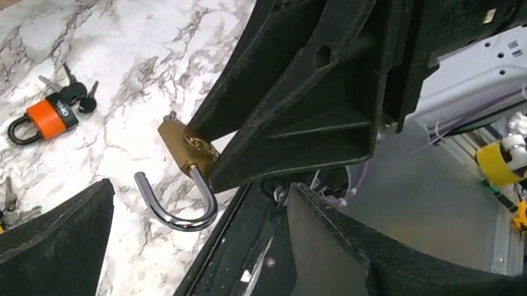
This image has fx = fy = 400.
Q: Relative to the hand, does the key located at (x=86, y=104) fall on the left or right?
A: Left.
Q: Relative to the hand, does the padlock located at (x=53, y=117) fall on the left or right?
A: Left.
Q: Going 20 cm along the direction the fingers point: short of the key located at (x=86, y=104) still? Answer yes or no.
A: Yes.
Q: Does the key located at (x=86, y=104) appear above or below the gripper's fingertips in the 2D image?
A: Above.
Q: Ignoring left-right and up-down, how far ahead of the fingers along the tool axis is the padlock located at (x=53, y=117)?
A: 232 mm.
